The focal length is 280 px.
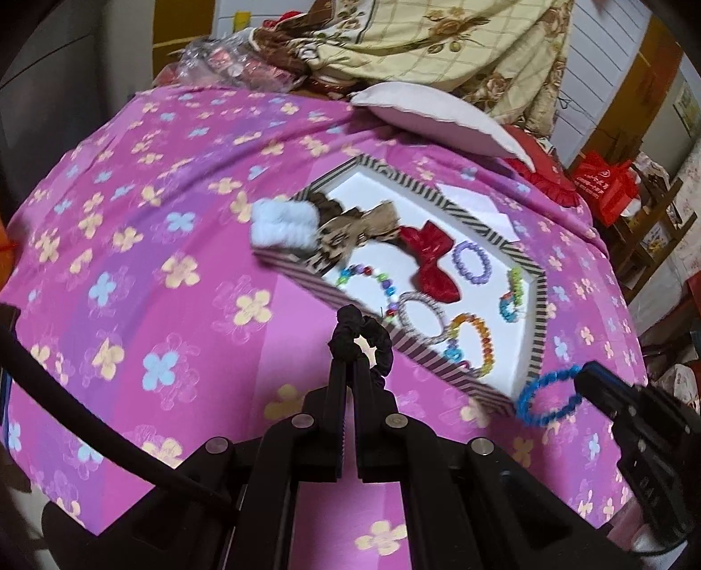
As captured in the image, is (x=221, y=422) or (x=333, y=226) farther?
(x=333, y=226)

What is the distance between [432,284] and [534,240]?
328mm

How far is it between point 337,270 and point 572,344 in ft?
1.249

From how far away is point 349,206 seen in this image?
1.168 feet

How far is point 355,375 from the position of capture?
0.353ft

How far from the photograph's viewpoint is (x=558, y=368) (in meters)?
0.291

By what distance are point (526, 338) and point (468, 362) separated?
104 mm

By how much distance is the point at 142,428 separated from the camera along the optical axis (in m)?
0.158

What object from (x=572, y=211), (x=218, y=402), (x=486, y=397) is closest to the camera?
(x=218, y=402)

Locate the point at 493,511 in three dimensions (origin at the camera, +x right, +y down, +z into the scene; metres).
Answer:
(0.032, 0.050, 0.040)

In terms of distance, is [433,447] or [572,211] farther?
[572,211]

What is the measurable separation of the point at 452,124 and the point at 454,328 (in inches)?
16.08

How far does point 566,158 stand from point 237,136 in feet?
4.844

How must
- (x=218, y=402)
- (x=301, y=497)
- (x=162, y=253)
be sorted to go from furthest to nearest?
(x=162, y=253), (x=218, y=402), (x=301, y=497)

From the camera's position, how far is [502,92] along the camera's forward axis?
708 millimetres

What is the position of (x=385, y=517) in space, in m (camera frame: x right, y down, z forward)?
(0.029, 0.191, 0.166)

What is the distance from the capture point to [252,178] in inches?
13.86

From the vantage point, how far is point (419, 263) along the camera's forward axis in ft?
1.069

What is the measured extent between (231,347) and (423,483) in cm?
21.1

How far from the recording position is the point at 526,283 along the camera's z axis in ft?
1.186

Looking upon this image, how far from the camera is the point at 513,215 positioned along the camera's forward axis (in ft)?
1.575

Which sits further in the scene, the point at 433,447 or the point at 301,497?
the point at 301,497

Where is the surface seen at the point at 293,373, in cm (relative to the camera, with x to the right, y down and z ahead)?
(-4.9, 7.6, 22.4)
